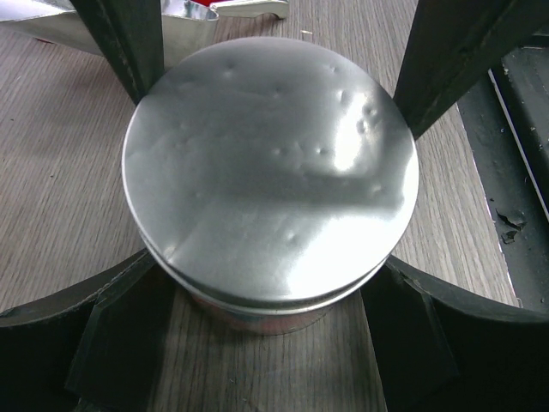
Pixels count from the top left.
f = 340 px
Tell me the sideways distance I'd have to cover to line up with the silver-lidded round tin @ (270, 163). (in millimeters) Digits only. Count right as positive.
2
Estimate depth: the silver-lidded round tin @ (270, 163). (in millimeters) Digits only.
89
